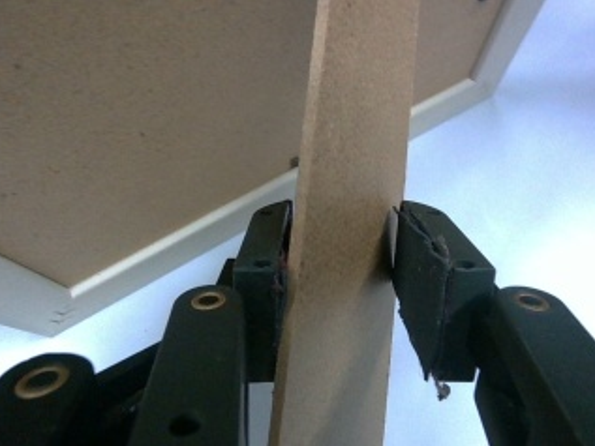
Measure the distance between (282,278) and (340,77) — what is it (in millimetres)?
45

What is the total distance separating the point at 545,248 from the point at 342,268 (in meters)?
0.137

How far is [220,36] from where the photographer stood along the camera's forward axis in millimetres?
125

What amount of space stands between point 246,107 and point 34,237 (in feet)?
0.288

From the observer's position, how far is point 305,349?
79 mm

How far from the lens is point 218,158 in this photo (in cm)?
16.5

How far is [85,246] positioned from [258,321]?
11.3 cm

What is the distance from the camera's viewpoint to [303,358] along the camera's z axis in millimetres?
79

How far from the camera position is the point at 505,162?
202 millimetres

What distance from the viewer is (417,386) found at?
0.157 metres

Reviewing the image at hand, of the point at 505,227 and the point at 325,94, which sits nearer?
the point at 325,94

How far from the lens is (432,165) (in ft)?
0.671

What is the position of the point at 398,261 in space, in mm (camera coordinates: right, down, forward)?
(25, 9, 98)

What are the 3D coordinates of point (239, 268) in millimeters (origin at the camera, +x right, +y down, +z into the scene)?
(-11, 9, 77)

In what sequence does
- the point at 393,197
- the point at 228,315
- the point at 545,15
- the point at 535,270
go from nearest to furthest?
the point at 228,315
the point at 393,197
the point at 535,270
the point at 545,15

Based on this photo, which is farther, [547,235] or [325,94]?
[547,235]

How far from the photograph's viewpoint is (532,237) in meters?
0.182

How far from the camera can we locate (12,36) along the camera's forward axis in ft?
0.316

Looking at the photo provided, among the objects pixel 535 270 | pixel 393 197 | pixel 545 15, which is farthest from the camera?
pixel 545 15

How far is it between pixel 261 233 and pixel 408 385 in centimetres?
10.5

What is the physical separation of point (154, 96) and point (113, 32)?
2.3 cm

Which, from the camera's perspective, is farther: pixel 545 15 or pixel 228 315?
pixel 545 15

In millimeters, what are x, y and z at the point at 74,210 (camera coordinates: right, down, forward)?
(-78, -4, 145)
